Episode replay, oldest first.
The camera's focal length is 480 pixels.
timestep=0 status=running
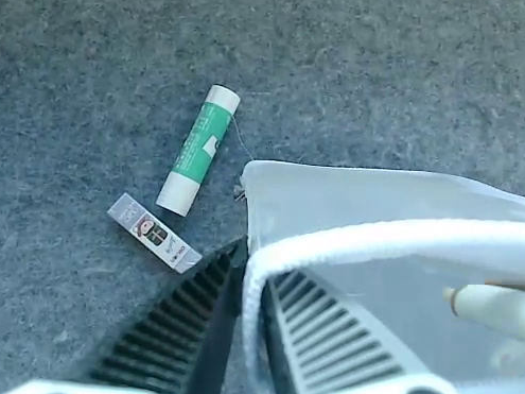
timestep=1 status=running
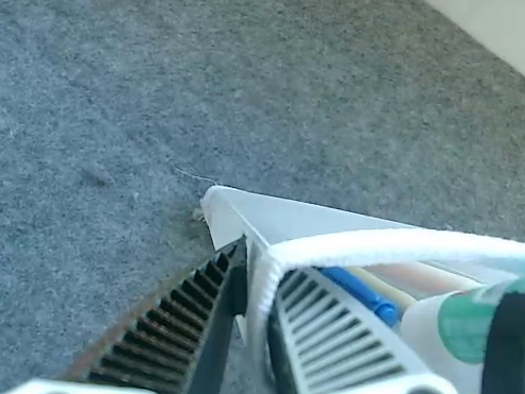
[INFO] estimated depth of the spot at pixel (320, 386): 8.5 centimetres
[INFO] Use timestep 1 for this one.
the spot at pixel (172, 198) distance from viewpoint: 32.3 centimetres
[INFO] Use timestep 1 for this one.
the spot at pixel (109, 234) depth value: 30.1 centimetres
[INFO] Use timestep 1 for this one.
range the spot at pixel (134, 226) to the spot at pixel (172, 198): 3.2 centimetres
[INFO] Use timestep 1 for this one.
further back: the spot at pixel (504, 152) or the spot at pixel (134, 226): The spot at pixel (504, 152)
